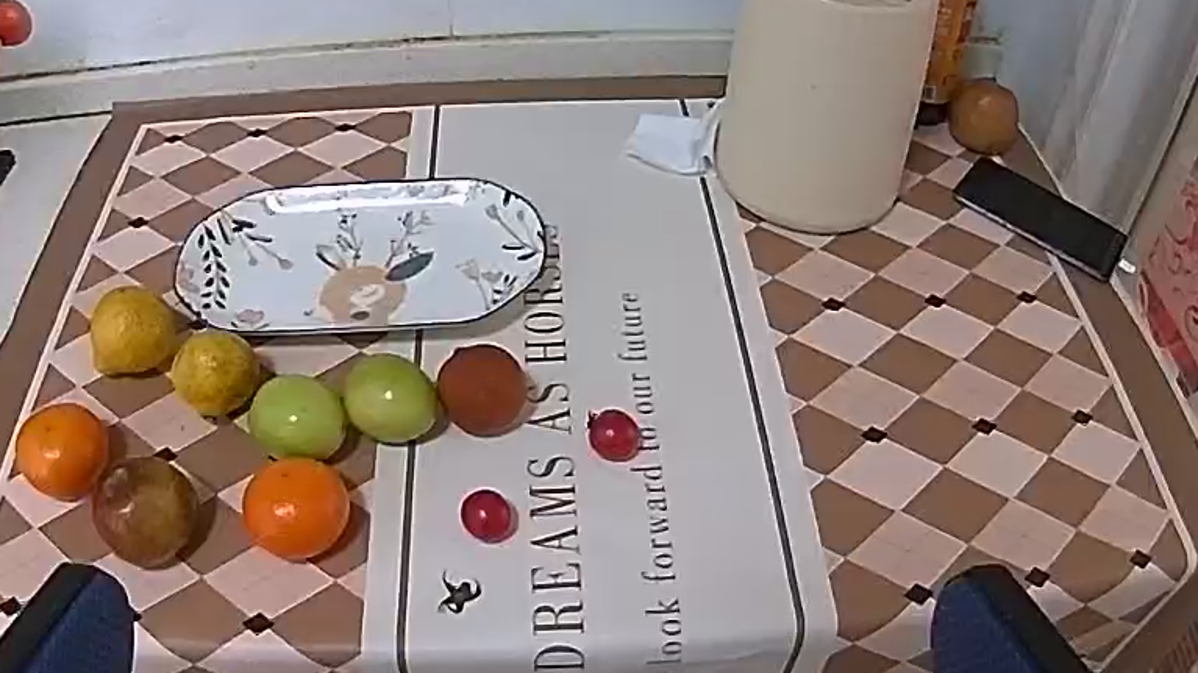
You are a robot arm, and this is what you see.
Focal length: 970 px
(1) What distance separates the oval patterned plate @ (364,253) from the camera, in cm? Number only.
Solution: 73.4
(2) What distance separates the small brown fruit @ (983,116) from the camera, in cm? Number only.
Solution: 80.5
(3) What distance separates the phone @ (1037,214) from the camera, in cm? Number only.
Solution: 75.6
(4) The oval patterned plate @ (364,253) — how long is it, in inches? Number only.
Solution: 11.1
